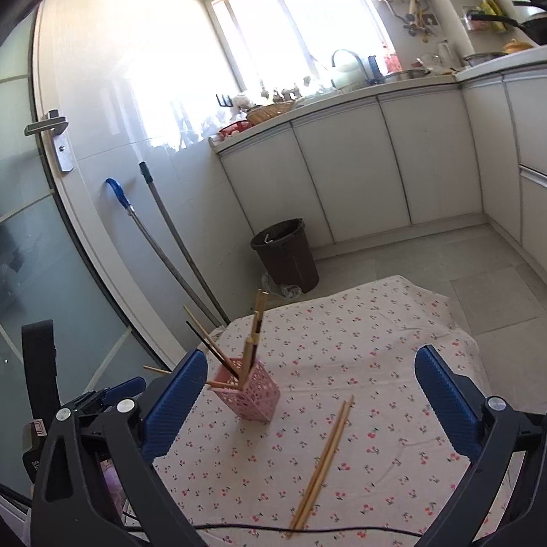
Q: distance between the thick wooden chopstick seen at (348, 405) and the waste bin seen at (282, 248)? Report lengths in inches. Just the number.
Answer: 30.8
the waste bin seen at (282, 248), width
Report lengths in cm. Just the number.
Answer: 21.3
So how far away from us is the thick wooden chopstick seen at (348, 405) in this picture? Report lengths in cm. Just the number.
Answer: 37.9
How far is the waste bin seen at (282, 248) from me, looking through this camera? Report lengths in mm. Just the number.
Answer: 1064
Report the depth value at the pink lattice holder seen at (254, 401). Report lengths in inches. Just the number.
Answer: 14.7
